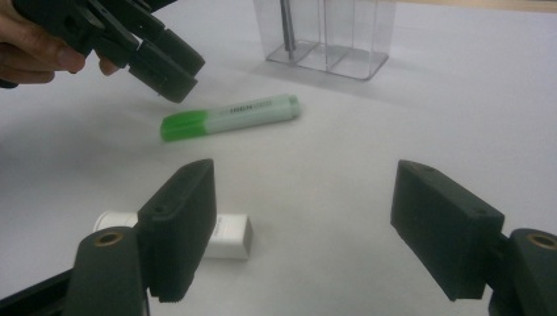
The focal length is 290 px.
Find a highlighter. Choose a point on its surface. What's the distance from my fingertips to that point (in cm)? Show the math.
Where the fingertips would meet: at (300, 174), depth ~ 11.2 cm
Highlighter: at (230, 115), depth ~ 24.9 cm
Forward = object depth - fingertip depth = 24.9 - 11.2 = 13.7 cm
Right of the fingertips ~ -5.0 cm
Down from the fingertips ~ -4.4 cm
Straight-line distance = sqrt(forward**2 + right**2 + down**2) = sqrt(13.7**2 + (-5.0)**2 + (-4.4)**2) = 15.2 cm
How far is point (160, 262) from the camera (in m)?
0.07
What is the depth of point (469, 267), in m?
0.07
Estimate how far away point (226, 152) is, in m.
0.23
